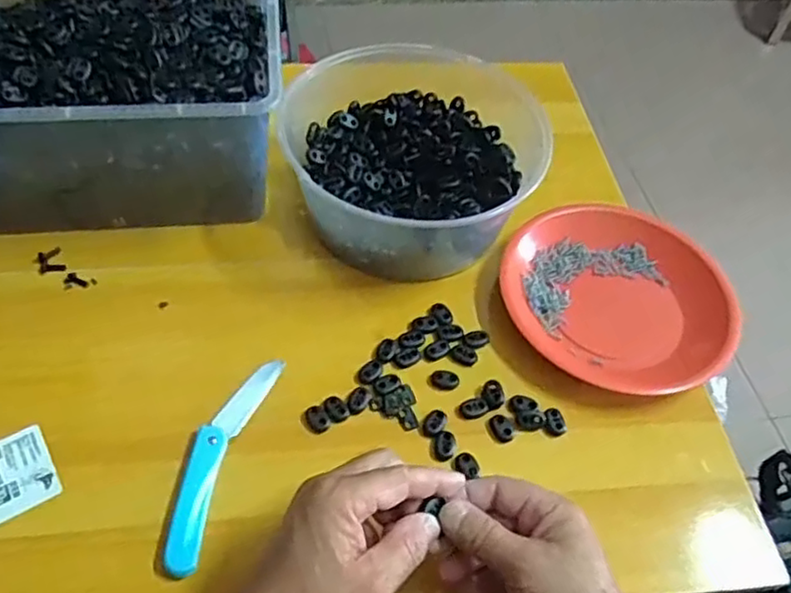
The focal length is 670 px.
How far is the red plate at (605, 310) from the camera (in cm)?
57.2
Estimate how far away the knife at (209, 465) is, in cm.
47.1
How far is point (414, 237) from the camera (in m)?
0.567
